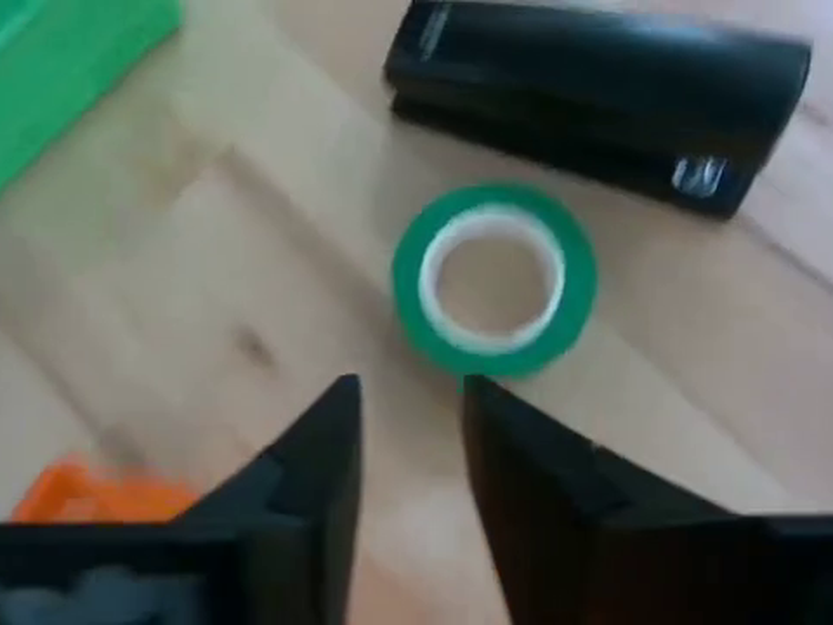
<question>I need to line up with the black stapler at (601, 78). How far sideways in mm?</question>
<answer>right by 53</answer>
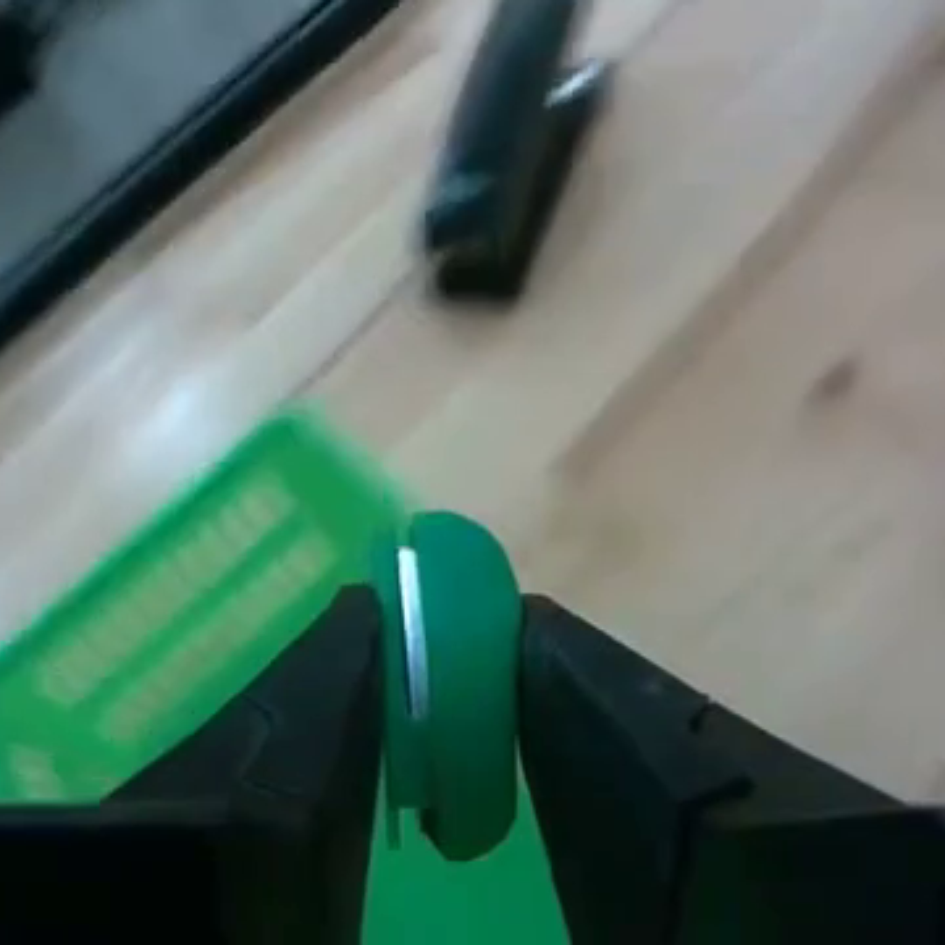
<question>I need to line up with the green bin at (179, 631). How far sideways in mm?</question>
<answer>left by 66</answer>
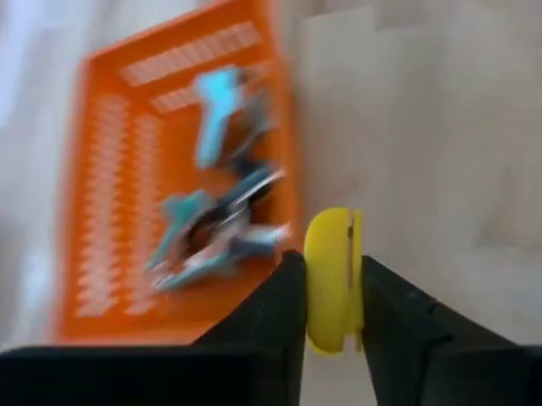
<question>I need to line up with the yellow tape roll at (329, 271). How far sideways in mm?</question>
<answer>left by 2</answer>
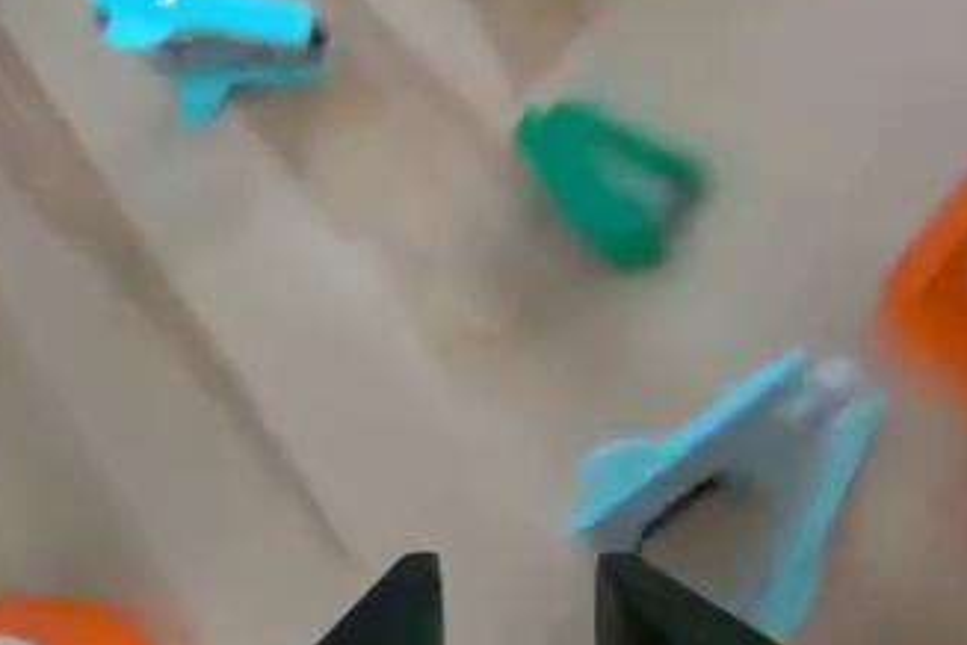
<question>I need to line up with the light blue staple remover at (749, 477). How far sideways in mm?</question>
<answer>right by 46</answer>
